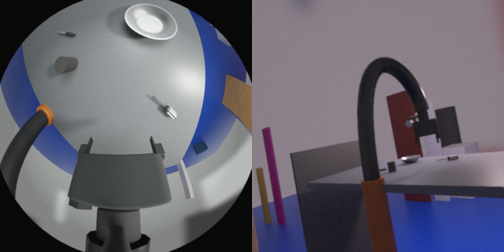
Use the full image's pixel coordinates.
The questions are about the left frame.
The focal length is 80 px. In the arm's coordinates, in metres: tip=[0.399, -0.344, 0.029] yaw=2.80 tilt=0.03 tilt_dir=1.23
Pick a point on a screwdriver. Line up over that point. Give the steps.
Screwdriver: at (168, 110)
Going straight down, the gripper lands at: (122, 112)
Offset right in the image ≈ 0.120 m
Offset up in the image ≈ 0.020 m
Image right, in the arm's axes = (cos(yaw), sin(yaw)) = (cos(2.80), sin(2.80)) = (-0.942, 0.335)
Image up, in the arm's axes = (-sin(yaw), cos(yaw)) = (-0.335, -0.942)
Move = offset right × image right + offset up × image up = 0.120 × (-0.942, 0.335) + 0.020 × (-0.335, -0.942) = (-0.120, 0.021) m
Target = tip + move = (0.399, -0.344) + (-0.120, 0.021) = (0.279, -0.323) m
Length of the move = √((-0.120)² + 0.021²) = 0.122 m
Lined up already (within 0.02 m)? 0.122 ≥ 0.02, so no
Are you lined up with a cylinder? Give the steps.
Cylinder: at (66, 64)
Going straight down, the gripper lands at: (122, 112)
Offset right in the image ≈ -0.102 m
Offset up in the image ≈ 0.142 m
Image right, in the arm's axes = (cos(yaw), sin(yaw)) = (cos(2.80), sin(2.80)) = (-0.942, 0.335)
Image up, in the arm's axes = (-sin(yaw), cos(yaw)) = (-0.335, -0.942)
Move = offset right × image right + offset up × image up = -0.102 × (-0.942, 0.335) + 0.142 × (-0.335, -0.942) = (0.049, -0.168) m
Target = tip + move = (0.399, -0.344) + (0.049, -0.168) = (0.448, -0.512) m
Length of the move = √(0.049² + (-0.168)²) = 0.175 m
Lined up (within 0.02 m)? 0.175 ≥ 0.02, so no
